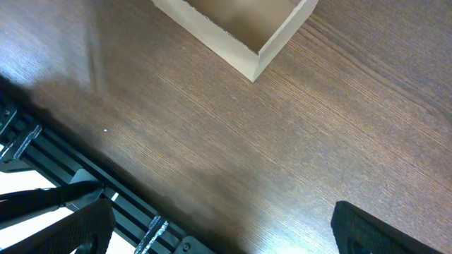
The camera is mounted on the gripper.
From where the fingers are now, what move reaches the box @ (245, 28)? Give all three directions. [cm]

right by 3.0, then up by 6.2, then forward by 29.8

